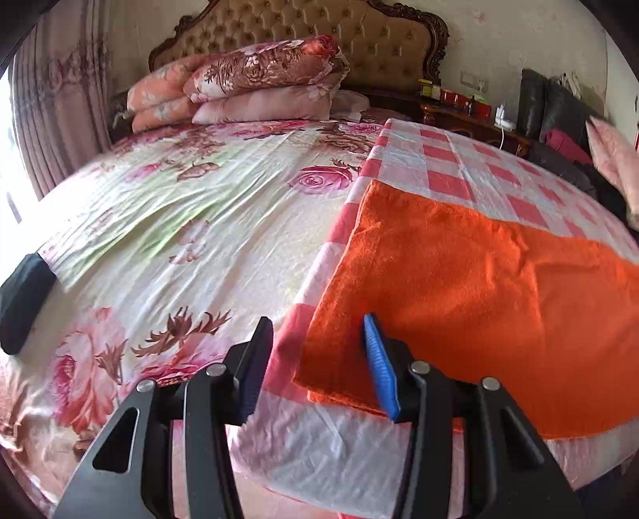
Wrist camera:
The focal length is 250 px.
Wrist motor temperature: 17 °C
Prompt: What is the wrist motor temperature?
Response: 17 °C

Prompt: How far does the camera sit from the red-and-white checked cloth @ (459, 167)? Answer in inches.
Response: About 11.5 in.

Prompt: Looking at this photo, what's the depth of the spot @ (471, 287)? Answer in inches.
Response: About 5.6 in.

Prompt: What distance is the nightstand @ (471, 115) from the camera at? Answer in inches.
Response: About 31.8 in.

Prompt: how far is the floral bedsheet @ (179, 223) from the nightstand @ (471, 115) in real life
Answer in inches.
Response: About 46.9 in.

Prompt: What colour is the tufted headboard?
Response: Tan or beige

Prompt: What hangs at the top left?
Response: A curtain

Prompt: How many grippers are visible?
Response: Two

